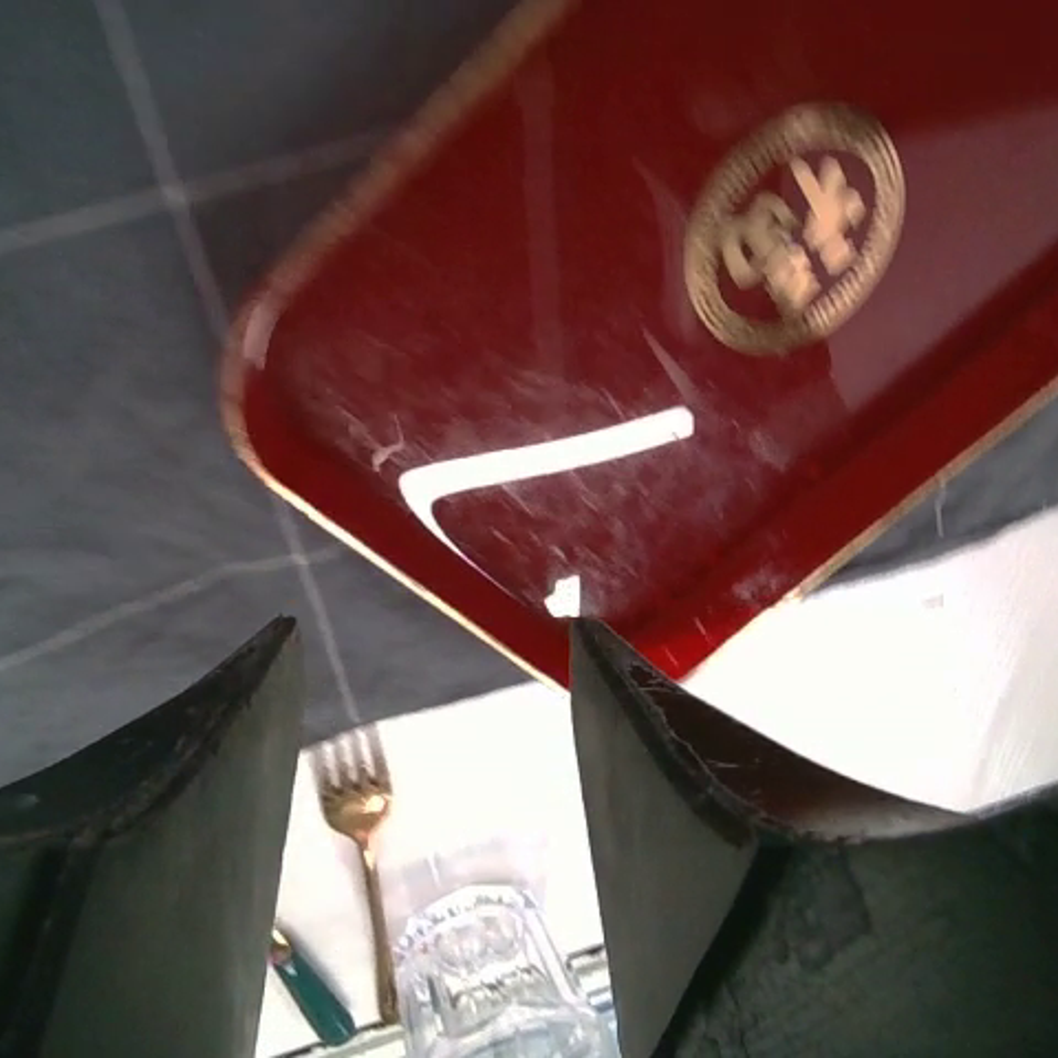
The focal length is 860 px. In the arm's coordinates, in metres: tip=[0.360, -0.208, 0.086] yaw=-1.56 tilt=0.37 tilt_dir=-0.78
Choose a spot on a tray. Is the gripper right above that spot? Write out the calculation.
Tray: pixel (618, 331)
Where the gripper would land: (361, 453)
Error right in the picture: about 0.063 m
Error up in the picture: about 0.023 m
Picture right, in the arm's axes = (cos(yaw), sin(yaw)) = (cos(-1.56), sin(-1.56)) = (0.011, -1.000)
Picture up, in the arm's axes = (-sin(yaw), cos(yaw)) = (1.000, 0.011)
Move = error right * picture right + error up * picture up = 0.063 * (0.011, -1.000) + 0.023 * (1.000, 0.011) = (0.024, -0.063) m
Goal = tip + move = (0.360, -0.208) + (0.024, -0.063) = (0.384, -0.271) m
Length of the move = sqrt(0.024^2 + (-0.063)^2) = 0.067 m
Lined up (within 0.02 m)? 0.067 >= 0.02, so no
